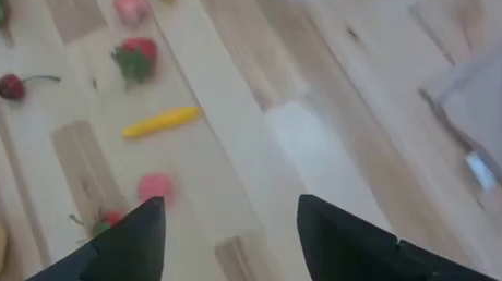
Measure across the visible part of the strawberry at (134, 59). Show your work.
True size ~ 3.5 cm
Endpoints: (120, 68), (156, 48)
Size in the image = sqrt((156 - 120)**2 + (68 - 48)**2) = 41 px
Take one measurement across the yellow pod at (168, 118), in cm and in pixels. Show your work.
True size ~ 6.9 cm
Endpoints: (123, 131), (201, 110)
Size in the image = sqrt((201 - 123)**2 + (131 - 110)**2) = 81 px
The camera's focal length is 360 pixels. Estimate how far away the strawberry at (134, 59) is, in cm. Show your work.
Depth = focal length * true size / size in the image = 360 * 3.5 / 41 = 30.7 cm
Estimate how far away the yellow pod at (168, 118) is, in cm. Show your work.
Depth = focal length * true size / size in the image = 360 * 6.9 / 81 = 30.7 cm
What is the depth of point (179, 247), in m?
0.285
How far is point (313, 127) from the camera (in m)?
0.294
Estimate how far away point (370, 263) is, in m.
0.068
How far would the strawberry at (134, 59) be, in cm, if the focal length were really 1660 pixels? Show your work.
Depth = focal length * true size / size in the image = 1660 * 3.5 / 41 = 141.7 cm
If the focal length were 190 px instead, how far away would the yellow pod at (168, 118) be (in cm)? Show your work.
Depth = focal length * true size / size in the image = 190 * 6.9 / 81 = 16.2 cm
